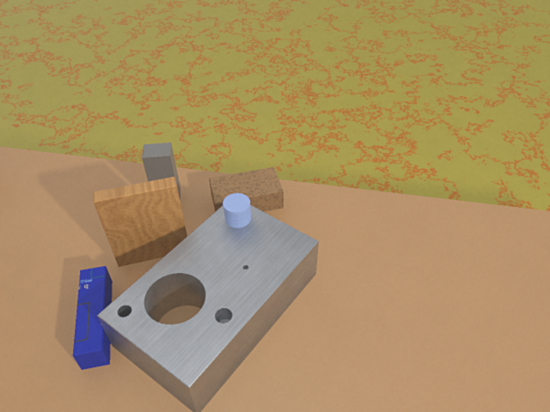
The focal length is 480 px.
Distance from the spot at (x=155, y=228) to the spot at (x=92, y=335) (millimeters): 91
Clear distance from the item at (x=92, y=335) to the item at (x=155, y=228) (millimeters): 14
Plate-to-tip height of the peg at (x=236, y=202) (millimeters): 17
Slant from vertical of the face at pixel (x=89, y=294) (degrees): 90
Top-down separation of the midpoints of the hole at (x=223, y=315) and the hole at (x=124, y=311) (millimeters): 66
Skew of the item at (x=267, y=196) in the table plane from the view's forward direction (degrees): 77
